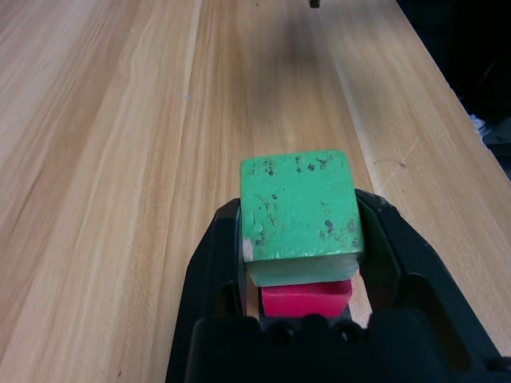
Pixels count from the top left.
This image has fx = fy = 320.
The green block at (300,219) — how wide is it in reality, in centimetres? Digits only. -> 3.8
What's the length of the vector from the red block at (325,298) to the green block at (300,219), in centimetres? Digits only. -> 4.8
What's the depth of the red block at (325,298) in this frame, in centimetres? Digits only. -> 13.3
Tell me how far into the scene the green block at (300,219) sits, measured from the camera. Give it in centimetres. Digits only. -> 10.5
